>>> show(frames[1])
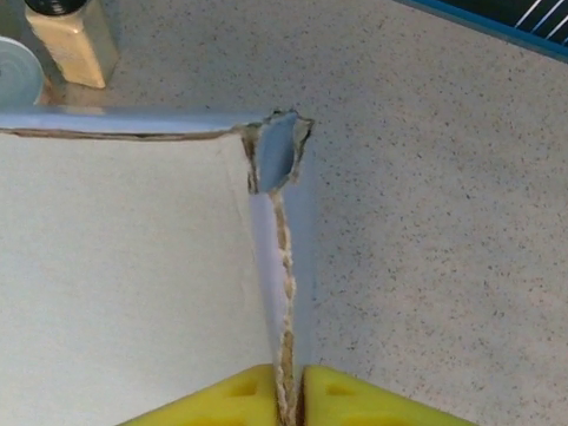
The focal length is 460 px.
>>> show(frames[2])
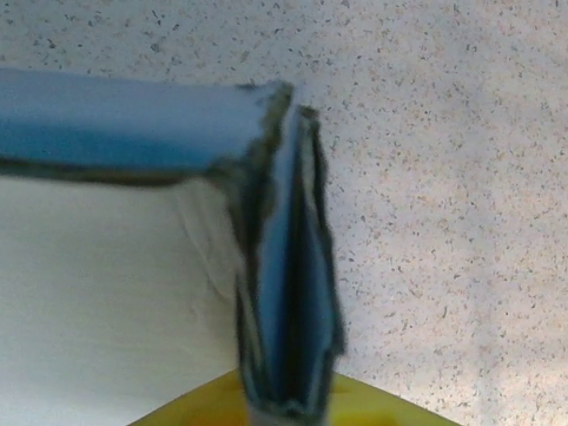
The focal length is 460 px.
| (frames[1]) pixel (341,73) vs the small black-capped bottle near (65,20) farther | Pixel (341,73). |
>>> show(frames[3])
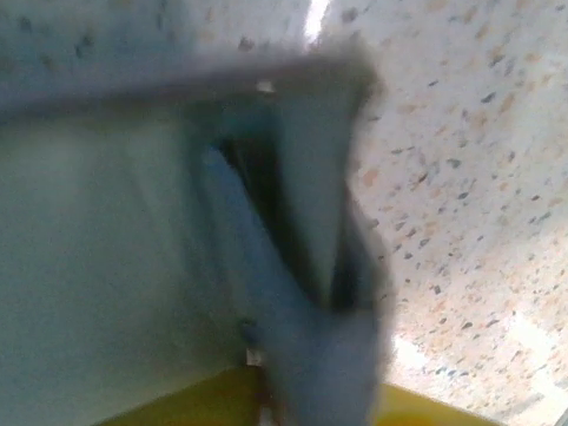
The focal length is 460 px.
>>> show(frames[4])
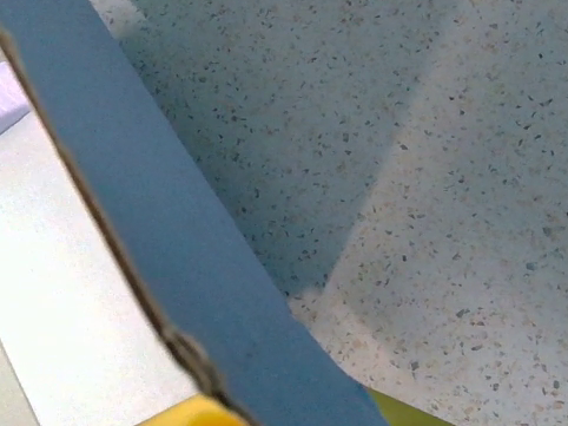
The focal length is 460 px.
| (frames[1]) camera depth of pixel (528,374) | 38.3 cm. |
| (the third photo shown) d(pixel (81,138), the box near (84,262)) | 2.1 cm. |
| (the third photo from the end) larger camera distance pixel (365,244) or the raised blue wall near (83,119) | Pixel (365,244). |
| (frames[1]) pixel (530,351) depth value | 38.9 cm. |
